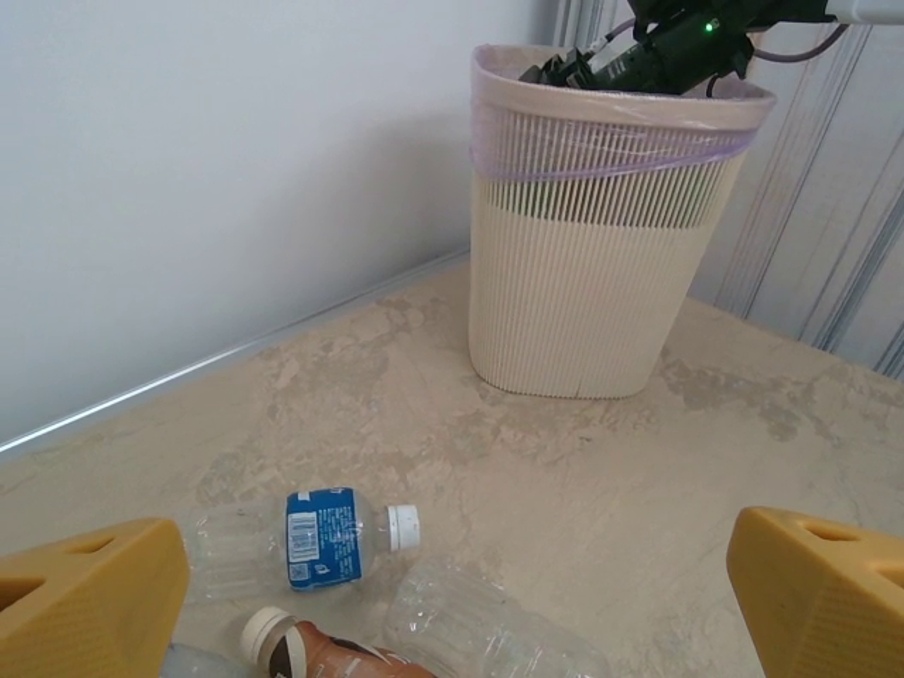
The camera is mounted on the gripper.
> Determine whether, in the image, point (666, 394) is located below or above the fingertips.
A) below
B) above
B
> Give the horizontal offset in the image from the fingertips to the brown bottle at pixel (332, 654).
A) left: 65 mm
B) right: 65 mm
A
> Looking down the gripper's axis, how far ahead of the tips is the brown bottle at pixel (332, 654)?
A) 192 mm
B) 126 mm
B
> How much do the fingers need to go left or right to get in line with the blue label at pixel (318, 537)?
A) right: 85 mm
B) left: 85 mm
B
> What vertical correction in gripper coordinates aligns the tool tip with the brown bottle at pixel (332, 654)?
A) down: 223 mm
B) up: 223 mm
A
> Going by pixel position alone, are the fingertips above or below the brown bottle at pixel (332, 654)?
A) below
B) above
B
